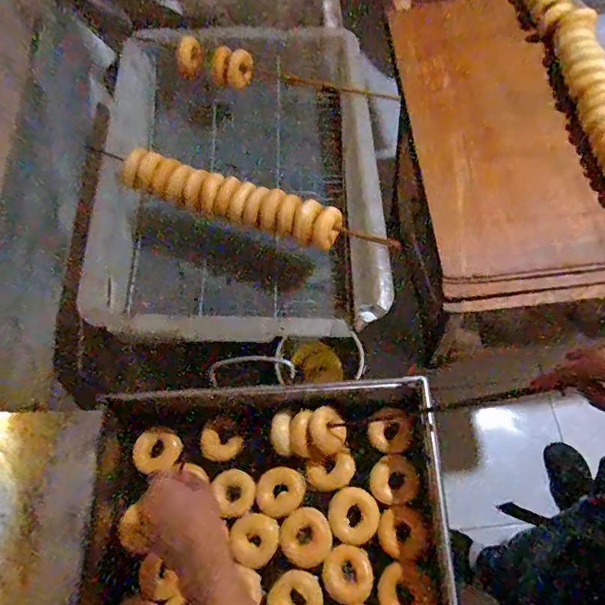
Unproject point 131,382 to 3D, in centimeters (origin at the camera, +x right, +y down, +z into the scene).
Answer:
(-24.9, 11.6, 69.4)

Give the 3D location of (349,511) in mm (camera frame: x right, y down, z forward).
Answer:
(66, 292, 667)

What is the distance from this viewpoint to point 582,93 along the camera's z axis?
2.819 ft

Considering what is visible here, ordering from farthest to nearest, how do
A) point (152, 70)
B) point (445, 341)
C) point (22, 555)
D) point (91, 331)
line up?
point (152, 70) → point (445, 341) → point (91, 331) → point (22, 555)

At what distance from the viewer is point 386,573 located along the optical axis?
0.64 meters

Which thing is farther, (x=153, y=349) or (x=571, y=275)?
(x=571, y=275)

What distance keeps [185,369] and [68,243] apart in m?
0.29

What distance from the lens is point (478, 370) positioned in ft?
2.61

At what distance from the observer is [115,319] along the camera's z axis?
2.342 ft

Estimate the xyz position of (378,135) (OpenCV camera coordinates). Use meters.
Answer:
(0.137, -0.301, 0.861)

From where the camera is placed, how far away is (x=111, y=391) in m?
0.69

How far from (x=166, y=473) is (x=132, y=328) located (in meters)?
0.22

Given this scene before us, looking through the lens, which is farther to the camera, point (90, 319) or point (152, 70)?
point (152, 70)

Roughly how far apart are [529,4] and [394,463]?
92.4cm

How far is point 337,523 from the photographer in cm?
66.1

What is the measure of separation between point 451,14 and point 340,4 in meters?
0.23

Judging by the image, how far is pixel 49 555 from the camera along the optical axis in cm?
61.9

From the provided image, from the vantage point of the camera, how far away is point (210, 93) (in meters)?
0.93

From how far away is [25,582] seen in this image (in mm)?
592

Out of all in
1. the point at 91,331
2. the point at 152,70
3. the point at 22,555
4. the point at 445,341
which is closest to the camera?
the point at 22,555

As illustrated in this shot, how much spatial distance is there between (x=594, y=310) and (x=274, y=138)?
25.66 inches

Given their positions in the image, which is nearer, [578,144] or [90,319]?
[90,319]
